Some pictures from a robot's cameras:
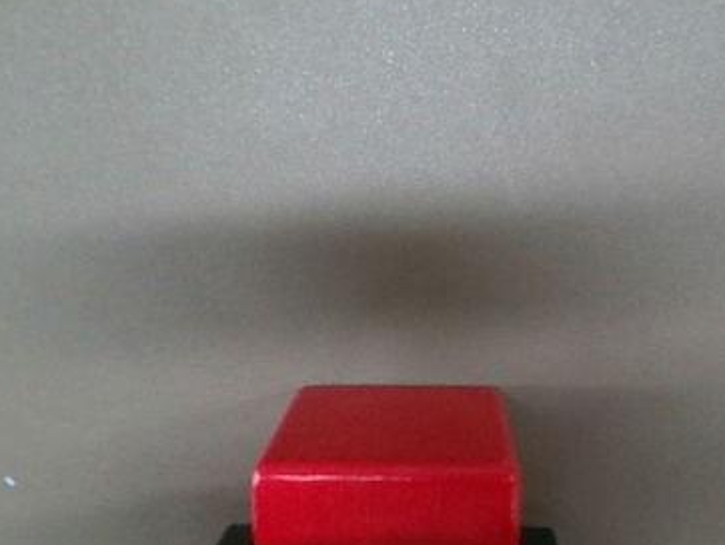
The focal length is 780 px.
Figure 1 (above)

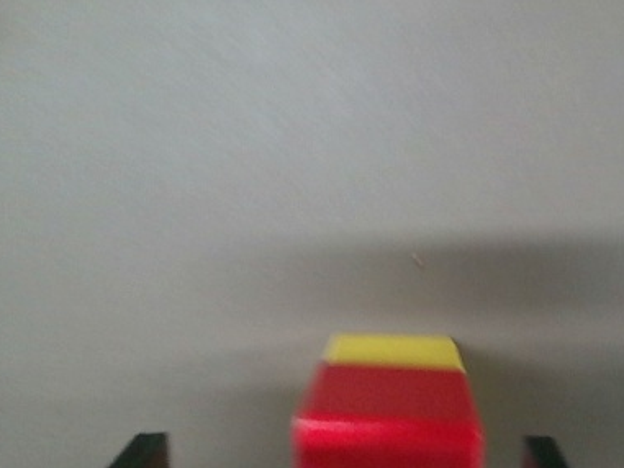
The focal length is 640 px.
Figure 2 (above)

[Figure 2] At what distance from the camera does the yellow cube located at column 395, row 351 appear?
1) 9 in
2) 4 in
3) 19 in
1) 9 in
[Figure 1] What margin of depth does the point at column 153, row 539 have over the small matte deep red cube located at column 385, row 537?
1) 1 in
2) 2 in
2) 2 in
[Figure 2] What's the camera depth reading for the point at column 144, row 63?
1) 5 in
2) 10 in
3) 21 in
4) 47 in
2) 10 in
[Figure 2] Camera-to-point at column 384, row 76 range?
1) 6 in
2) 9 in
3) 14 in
2) 9 in
